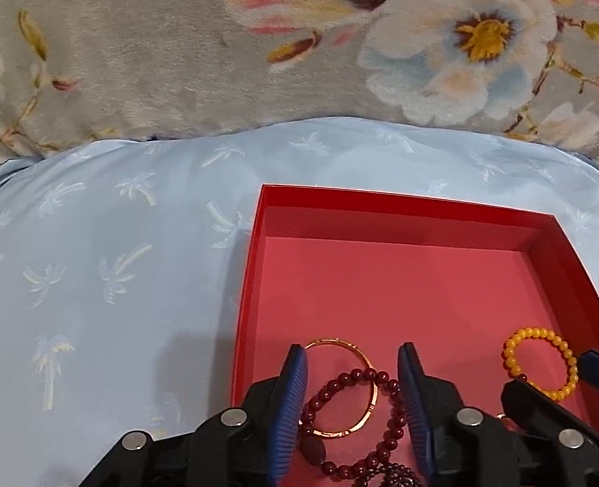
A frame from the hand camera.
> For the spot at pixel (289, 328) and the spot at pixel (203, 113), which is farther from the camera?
the spot at pixel (203, 113)
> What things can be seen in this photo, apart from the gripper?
Bracelets, a bangle, an open box, patterned fabrics
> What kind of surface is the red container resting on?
Light blue cloth with a palm tree print
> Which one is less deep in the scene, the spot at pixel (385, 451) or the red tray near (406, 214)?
the spot at pixel (385, 451)
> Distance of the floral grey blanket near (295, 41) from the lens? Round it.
about 0.29 m
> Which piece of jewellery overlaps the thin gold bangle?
The dark red beaded bracelet overlaps the gold bangle.
